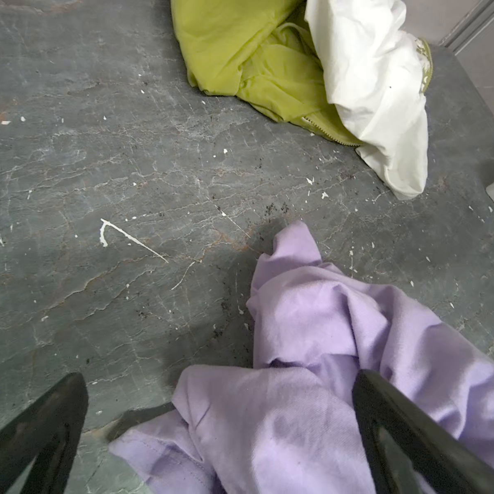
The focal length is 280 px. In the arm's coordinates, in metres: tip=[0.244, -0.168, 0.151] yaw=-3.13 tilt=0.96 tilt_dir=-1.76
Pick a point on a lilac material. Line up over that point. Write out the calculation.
Lilac material: pixel (259, 429)
Spot straight below the gripper: (173, 391)
Offset right in the image ≈ 0.045 m
Offset up in the image ≈ -0.018 m
Image right, in the arm's axes = (cos(yaw), sin(yaw)) = (cos(-3.13), sin(-3.13)) = (-1.000, -0.012)
Image up, in the arm's axes = (-sin(yaw), cos(yaw)) = (0.012, -1.000)
Move = offset right × image right + offset up × image up = 0.045 × (-1.000, -0.012) + (-0.018) × (0.012, -1.000) = (-0.045, 0.017) m
Target = tip + move = (0.244, -0.168) + (-0.045, 0.017) = (0.199, -0.151) m
Distance to move = √((-0.045)² + 0.017²) = 0.048 m
Lined up before the move (within 0.02 m)? 0.048 ≥ 0.02, so no
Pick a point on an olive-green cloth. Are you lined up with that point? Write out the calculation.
Olive-green cloth: pixel (248, 50)
Spot straight below the gripper: (173, 391)
Offset right in the image ≈ 0.058 m
Offset up in the image ≈ 0.329 m
Image right, in the arm's axes = (cos(yaw), sin(yaw)) = (cos(-3.13), sin(-3.13)) = (-1.000, -0.012)
Image up, in the arm's axes = (-sin(yaw), cos(yaw)) = (0.012, -1.000)
Move = offset right × image right + offset up × image up = 0.058 × (-1.000, -0.012) + 0.329 × (0.012, -1.000) = (-0.054, -0.330) m
Target = tip + move = (0.244, -0.168) + (-0.054, -0.330) = (0.190, -0.498) m
Distance to move = √((-0.054)² + (-0.330)²) = 0.334 m
Lined up (within 0.02 m)? 0.334 ≥ 0.02, so no
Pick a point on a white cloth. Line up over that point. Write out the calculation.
White cloth: pixel (368, 55)
Spot straight below the gripper: (173, 391)
Offset right in the image ≈ 0.196 m
Offset up in the image ≈ 0.327 m
Image right, in the arm's axes = (cos(yaw), sin(yaw)) = (cos(-3.13), sin(-3.13)) = (-1.000, -0.012)
Image up, in the arm's axes = (-sin(yaw), cos(yaw)) = (0.012, -1.000)
Move = offset right × image right + offset up × image up = 0.196 × (-1.000, -0.012) + 0.327 × (0.012, -1.000) = (-0.192, -0.329) m
Target = tip + move = (0.244, -0.168) + (-0.192, -0.329) = (0.052, -0.497) m
Distance to move = √((-0.192)² + (-0.329)²) = 0.381 m
Lined up before the move (within 0.02 m)? 0.381 ≥ 0.02, so no
